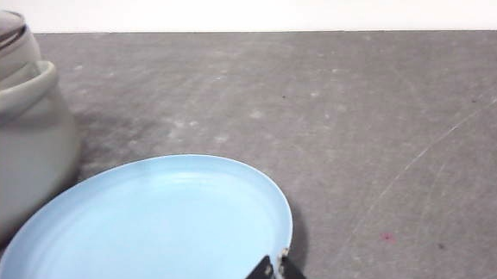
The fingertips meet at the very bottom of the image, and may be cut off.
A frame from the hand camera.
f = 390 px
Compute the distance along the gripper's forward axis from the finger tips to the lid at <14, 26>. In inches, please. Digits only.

9.0

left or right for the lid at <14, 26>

left

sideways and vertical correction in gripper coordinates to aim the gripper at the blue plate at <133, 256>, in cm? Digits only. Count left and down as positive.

(10.6, 7.9)

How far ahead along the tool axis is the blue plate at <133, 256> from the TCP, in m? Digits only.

0.140

